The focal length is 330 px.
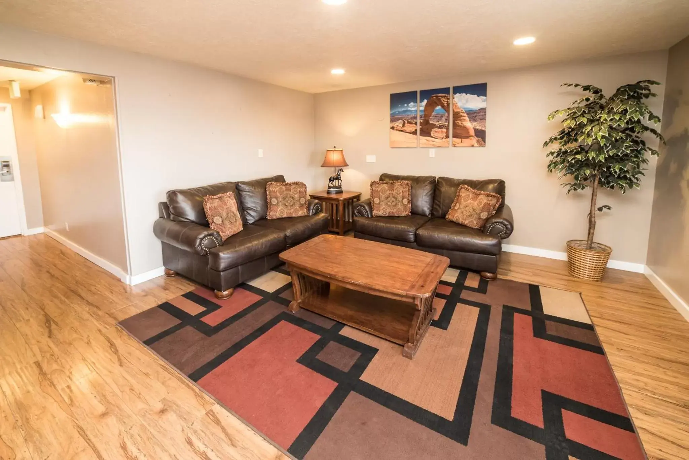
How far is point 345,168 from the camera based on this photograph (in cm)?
553

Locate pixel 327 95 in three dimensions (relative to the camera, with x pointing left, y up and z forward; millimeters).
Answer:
(271, 2192, 5438)

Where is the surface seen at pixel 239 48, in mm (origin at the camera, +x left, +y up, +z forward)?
(961, 1652, 3041)

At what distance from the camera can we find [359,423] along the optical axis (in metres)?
1.69

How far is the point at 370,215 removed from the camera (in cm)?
432

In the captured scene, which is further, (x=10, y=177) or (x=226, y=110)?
(x=10, y=177)

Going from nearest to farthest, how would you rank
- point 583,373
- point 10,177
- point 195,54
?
point 583,373, point 195,54, point 10,177

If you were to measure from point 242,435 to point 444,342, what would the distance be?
144 cm

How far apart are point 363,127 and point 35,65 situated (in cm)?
376

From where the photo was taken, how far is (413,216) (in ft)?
14.0

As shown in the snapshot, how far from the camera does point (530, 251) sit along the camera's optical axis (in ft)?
13.9

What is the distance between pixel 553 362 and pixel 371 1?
2.59 m

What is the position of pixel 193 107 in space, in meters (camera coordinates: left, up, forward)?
(1.68, 1.37, 3.73)

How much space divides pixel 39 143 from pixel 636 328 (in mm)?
7358

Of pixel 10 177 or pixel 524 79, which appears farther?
pixel 10 177

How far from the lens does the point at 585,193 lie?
3814mm

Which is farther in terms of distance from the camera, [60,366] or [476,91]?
[476,91]

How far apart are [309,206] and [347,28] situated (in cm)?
225

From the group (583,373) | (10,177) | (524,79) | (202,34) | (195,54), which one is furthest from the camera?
(10,177)

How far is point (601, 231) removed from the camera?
12.5 feet

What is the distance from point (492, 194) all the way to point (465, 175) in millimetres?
825

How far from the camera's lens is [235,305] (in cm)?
291

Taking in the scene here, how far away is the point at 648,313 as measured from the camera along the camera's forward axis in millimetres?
2758
